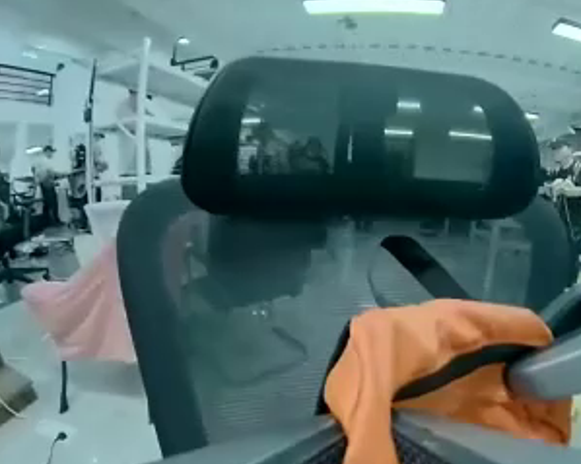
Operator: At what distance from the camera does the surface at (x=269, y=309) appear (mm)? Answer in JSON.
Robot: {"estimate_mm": 304}
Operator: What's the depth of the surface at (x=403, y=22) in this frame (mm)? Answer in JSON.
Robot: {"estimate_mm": 2773}
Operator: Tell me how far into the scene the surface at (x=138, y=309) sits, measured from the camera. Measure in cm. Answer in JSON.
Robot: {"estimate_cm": 29.6}
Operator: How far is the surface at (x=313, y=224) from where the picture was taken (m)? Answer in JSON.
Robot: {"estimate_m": 0.310}
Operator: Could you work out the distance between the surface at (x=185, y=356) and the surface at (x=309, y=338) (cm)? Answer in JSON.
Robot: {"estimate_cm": 13.6}
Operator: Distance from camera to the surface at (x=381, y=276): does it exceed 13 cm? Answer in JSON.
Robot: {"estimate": true}
